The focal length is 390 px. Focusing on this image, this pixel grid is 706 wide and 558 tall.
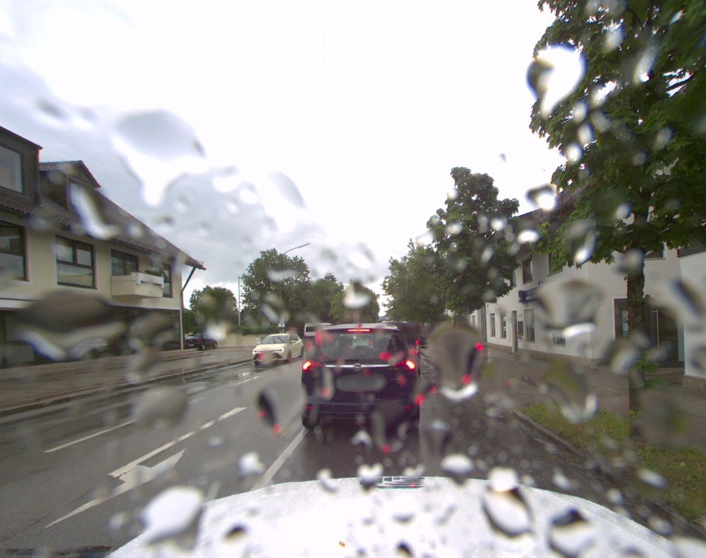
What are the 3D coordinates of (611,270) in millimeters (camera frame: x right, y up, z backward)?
(8526, 286, -12392)

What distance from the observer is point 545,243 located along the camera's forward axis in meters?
6.01

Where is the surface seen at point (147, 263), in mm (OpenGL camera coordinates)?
(-12041, 763, -24856)

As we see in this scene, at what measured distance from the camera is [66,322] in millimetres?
24505

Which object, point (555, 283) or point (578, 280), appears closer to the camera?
point (578, 280)

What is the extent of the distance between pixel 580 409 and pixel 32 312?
65.7 feet

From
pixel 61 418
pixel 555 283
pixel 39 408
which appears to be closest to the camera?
pixel 61 418

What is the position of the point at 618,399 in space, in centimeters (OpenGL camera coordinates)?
(529, -235, -717)

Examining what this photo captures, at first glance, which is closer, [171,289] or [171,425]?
[171,425]

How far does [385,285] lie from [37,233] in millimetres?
31145

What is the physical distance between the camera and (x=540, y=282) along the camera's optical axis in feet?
48.4

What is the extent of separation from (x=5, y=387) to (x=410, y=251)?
38.0 meters

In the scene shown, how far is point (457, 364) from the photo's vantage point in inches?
598

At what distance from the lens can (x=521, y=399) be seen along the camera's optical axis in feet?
25.3

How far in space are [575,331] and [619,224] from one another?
10.2 meters

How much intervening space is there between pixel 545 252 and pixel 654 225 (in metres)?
1.53

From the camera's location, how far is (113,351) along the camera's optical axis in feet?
69.7

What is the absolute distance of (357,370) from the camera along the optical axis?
5.35m

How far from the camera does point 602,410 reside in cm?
620

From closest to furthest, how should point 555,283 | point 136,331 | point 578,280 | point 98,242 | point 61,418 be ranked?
point 61,418 → point 578,280 → point 555,283 → point 98,242 → point 136,331

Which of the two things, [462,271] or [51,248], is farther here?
[51,248]

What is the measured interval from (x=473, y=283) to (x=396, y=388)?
11704mm

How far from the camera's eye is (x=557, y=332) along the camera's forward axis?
622 inches
